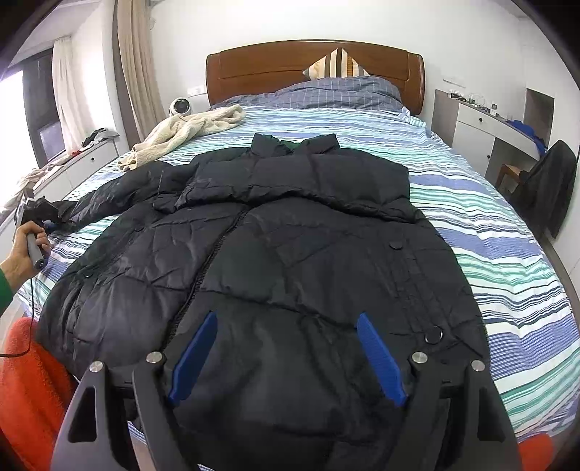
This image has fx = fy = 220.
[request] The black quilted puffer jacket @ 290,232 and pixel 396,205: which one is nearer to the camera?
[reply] black quilted puffer jacket @ 290,232
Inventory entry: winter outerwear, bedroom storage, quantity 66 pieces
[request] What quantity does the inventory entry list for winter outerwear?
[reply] 66 pieces
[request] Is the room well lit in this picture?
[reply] Yes, the room is bright and the bed is clearly visible.
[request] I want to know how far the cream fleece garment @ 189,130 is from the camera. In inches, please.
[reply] 27.4
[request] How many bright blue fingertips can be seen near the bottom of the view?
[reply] Two
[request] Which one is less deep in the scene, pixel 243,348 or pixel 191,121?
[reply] pixel 243,348
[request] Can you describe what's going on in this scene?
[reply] A large black quilted garment is spread out on a bed with a striped sheet in a white-walled bedroom. A gripper with blue tips reaches in from the bottom, and at the left a person's hand holds a dark device near the end of a sleeve. A cream garment lies toward the back of the bed, in front of a brown headboard.
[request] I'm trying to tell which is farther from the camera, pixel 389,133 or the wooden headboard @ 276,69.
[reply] wooden headboard @ 276,69
